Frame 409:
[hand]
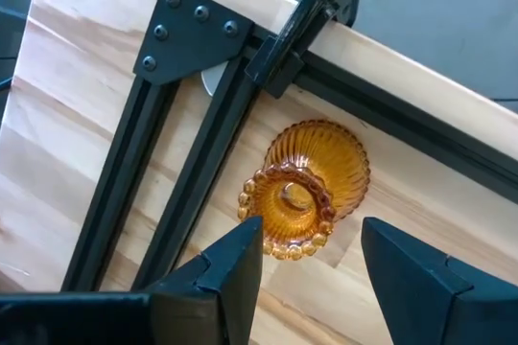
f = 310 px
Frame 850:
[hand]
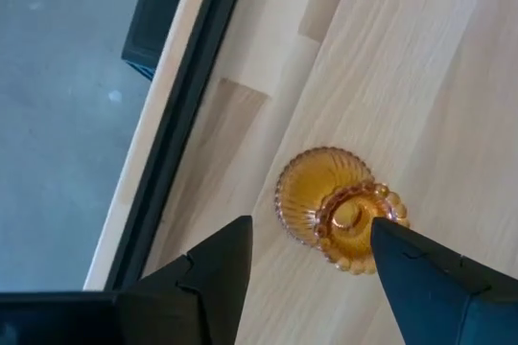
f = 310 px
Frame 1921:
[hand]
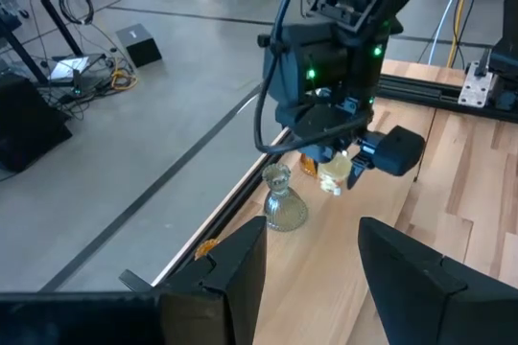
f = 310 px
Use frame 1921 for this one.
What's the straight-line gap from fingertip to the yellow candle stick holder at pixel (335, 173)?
31.6 centimeters
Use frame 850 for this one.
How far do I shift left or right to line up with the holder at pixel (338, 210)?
1.2 centimeters to the right
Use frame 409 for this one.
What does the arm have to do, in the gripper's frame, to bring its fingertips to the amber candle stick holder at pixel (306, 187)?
0.2 centimeters to the left, 1.0 centimeters up, 1.6 centimeters forward
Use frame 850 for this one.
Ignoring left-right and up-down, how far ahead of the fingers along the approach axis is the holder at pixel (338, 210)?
2.4 centimeters
